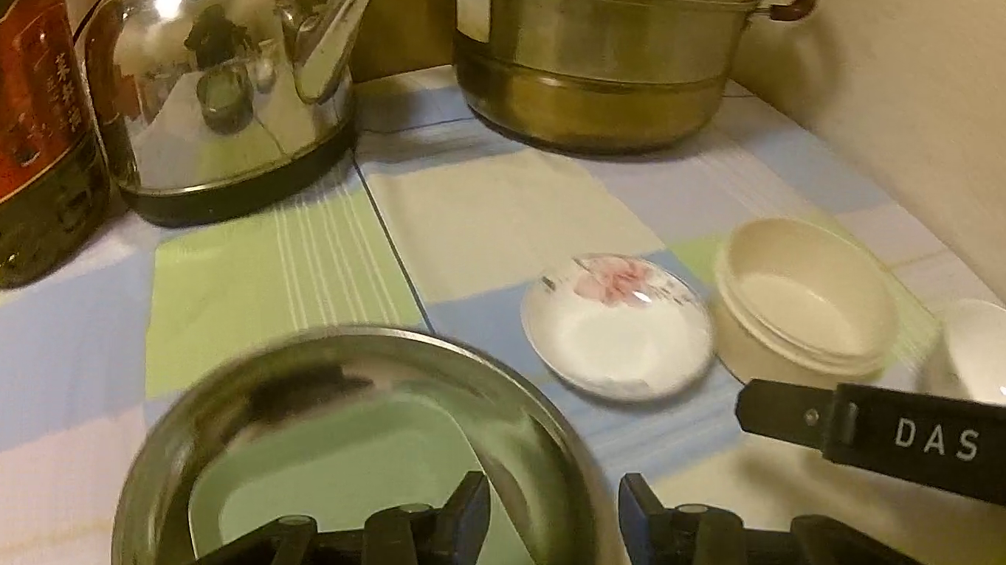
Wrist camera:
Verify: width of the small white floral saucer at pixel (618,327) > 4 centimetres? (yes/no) Yes
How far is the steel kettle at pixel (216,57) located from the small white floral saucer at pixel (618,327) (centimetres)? ~32.6 centimetres
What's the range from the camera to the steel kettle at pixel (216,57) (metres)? ~0.283 metres
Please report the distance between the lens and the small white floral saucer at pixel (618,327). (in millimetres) ~316 millimetres
